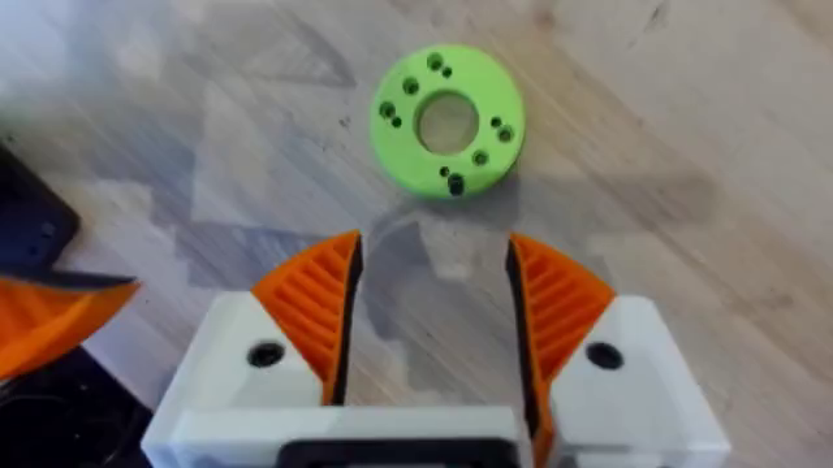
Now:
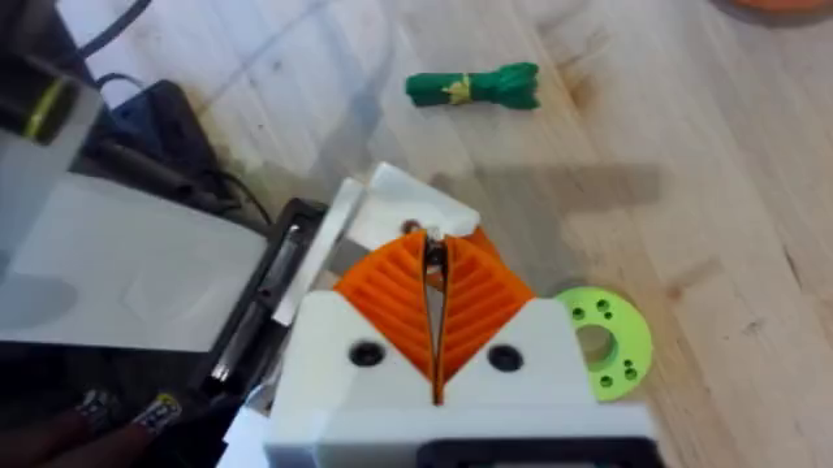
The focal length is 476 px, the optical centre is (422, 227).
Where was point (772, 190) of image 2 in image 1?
out of view
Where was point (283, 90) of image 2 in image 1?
out of view
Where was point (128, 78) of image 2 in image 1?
out of view
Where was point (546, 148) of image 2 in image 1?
out of view
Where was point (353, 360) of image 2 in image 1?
on the gripper
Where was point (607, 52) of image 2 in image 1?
out of view
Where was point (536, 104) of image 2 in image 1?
out of view
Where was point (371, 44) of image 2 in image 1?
out of view
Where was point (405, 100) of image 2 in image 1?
out of view
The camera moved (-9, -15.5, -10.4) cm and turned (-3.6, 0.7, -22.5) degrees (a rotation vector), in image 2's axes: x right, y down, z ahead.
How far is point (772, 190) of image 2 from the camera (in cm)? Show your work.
Match in image 1: out of view, so can't triangulate
Depth by eye ≈ 34.7 cm
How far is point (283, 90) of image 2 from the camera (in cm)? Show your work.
Match in image 1: out of view, so can't triangulate
Depth by eye ≈ 39.5 cm
